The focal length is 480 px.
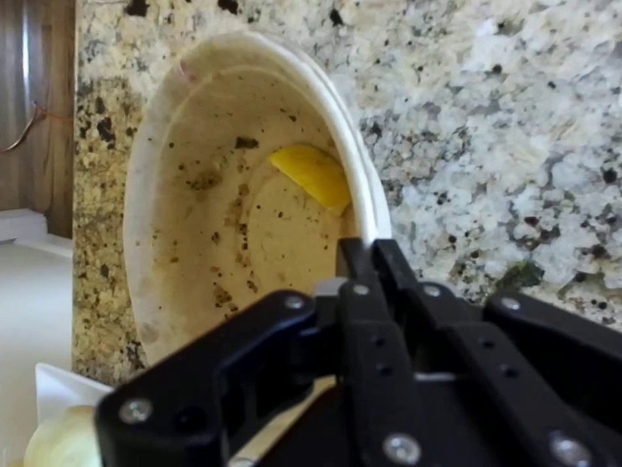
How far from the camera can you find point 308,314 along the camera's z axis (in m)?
0.119

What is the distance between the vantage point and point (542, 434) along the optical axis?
0.074m

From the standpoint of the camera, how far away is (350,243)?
16.2 cm

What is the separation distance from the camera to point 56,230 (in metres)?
1.822

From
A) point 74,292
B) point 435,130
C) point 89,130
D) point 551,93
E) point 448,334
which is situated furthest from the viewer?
point 74,292

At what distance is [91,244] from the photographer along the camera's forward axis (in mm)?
395

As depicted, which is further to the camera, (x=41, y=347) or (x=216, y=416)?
(x=41, y=347)

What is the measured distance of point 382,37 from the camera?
0.895 ft

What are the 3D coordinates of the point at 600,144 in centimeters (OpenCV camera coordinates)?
(14.0, -4.3, 23.9)

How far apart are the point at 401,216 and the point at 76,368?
13.23 inches

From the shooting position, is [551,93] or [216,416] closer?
[216,416]

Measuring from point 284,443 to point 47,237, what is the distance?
196.3cm

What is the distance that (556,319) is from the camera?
117mm

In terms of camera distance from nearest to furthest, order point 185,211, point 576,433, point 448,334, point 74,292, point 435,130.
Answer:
point 576,433
point 448,334
point 435,130
point 185,211
point 74,292

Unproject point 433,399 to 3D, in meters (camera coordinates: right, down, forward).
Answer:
(0.023, 0.031, 0.091)

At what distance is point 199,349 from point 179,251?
0.205m

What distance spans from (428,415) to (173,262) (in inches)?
9.25

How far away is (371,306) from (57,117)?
192.8 centimetres

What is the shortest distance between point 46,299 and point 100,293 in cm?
100.9

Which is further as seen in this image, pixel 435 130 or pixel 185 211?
pixel 185 211

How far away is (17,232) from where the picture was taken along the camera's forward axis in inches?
66.59

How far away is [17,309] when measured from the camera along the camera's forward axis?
1.157 meters

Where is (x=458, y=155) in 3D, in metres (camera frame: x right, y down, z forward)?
(0.080, -0.043, 0.266)
